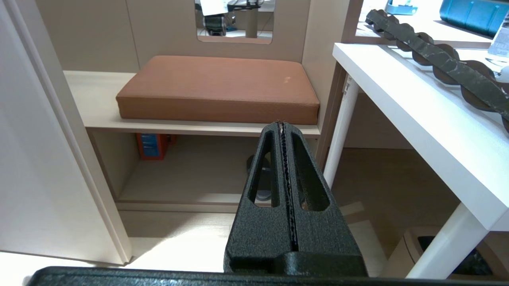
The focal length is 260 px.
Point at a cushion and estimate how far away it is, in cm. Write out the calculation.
Location: (218, 89)
Opposite edges: (124, 86), (314, 92)
Span in pixels = sqrt((314 - 124)^2 + (92 - 86)^2) = 190 px
Real span: about 69.3 cm
Distance = focal length * real span / span in pixels = 260 * 69.3 / 190 = 94.8 cm
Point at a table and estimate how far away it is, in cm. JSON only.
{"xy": [417, 118], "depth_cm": 37.1}
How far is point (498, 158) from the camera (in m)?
0.30
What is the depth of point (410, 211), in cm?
118.1
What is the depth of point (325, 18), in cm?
87.2
